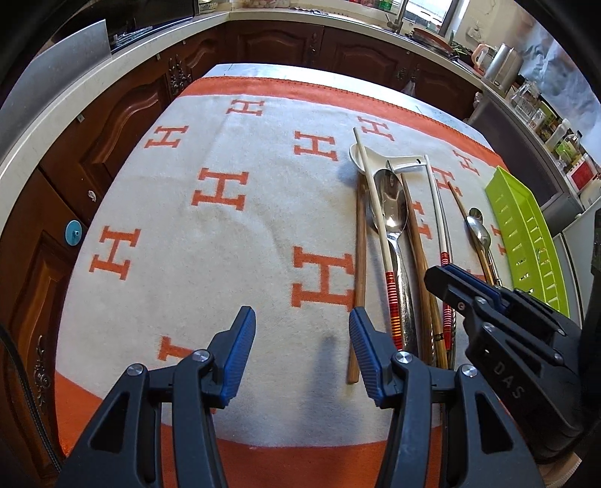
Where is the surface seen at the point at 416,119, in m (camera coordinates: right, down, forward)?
(0.205, -0.238, 0.316)

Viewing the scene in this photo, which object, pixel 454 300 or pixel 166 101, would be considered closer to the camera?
pixel 454 300

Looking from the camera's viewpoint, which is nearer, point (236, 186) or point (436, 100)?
point (236, 186)

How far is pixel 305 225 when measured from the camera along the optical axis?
0.597 ft

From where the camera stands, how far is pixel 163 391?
62mm

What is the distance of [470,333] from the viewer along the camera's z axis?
3.82 inches

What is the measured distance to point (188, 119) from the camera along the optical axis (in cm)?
23.0

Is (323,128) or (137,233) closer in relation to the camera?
(137,233)

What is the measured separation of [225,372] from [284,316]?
3.10 inches

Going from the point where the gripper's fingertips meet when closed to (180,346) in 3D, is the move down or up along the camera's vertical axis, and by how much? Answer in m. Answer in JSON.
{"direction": "down", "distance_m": 0.026}

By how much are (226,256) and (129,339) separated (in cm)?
9.8

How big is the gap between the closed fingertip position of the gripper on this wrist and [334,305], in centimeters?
3.7

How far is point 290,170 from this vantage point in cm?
20.7

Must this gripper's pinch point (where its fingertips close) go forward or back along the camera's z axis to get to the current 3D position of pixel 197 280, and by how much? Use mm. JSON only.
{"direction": "forward", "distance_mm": 20}

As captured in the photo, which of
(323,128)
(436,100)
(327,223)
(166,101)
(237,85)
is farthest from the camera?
(436,100)

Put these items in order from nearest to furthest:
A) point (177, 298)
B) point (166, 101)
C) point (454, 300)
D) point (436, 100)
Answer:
point (454, 300), point (177, 298), point (166, 101), point (436, 100)

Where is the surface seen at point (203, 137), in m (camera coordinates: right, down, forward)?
(-0.106, -0.130, 0.216)

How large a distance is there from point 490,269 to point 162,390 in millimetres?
293

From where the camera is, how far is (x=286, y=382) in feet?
0.426

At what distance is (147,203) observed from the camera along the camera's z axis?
0.561 ft

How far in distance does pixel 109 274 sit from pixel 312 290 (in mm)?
163

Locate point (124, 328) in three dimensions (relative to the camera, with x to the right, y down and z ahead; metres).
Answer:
(-0.125, 0.053, 0.125)

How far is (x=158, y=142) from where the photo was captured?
0.207 meters

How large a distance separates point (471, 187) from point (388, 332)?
0.264 meters

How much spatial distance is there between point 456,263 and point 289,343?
0.177 meters

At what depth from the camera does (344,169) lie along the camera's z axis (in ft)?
0.717

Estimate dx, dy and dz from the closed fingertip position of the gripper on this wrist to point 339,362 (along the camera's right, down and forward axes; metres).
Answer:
(0.027, 0.036, 0.009)
